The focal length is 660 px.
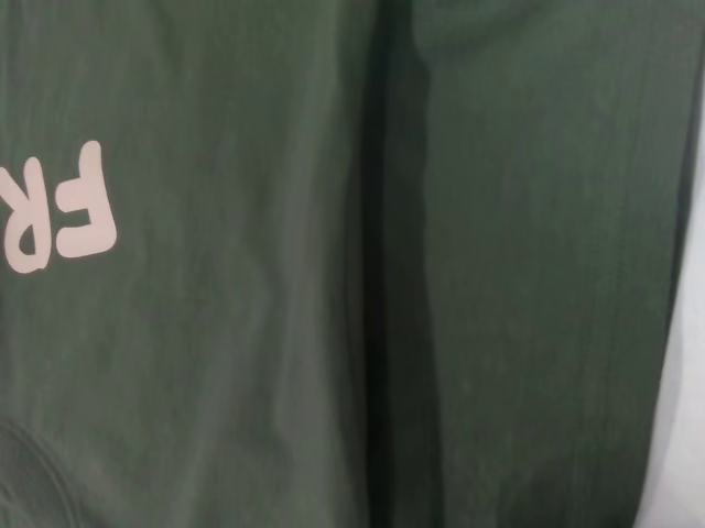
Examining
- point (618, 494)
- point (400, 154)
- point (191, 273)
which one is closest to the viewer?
point (618, 494)

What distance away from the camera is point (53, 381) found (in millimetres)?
290

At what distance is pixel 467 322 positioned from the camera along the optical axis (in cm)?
20.9

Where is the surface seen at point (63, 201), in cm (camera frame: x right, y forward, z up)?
(-12.9, 29.4, 2.9)

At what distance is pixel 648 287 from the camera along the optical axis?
187 mm

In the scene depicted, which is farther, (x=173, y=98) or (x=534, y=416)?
(x=173, y=98)

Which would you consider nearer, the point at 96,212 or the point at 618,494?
the point at 618,494

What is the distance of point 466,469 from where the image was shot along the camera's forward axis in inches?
8.12

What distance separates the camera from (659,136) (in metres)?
0.188

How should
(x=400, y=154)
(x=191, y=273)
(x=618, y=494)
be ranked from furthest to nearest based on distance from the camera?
(x=191, y=273) > (x=400, y=154) > (x=618, y=494)

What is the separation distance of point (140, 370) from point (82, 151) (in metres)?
0.100

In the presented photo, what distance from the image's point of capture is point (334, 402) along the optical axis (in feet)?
0.693

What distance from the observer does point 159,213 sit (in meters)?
0.268

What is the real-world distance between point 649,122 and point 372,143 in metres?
0.086

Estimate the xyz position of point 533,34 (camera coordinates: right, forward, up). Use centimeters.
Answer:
(5.4, 20.6, 7.1)

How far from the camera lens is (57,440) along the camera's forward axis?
0.285m

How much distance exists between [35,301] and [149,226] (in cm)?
7.3

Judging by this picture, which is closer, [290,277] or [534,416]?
[534,416]

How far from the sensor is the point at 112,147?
283 mm

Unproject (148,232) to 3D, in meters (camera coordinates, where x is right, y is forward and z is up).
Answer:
(-0.085, 0.270, 0.014)

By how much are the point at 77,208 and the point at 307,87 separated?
0.395 ft

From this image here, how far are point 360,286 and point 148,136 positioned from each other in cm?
12.1

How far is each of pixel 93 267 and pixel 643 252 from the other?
0.214 meters
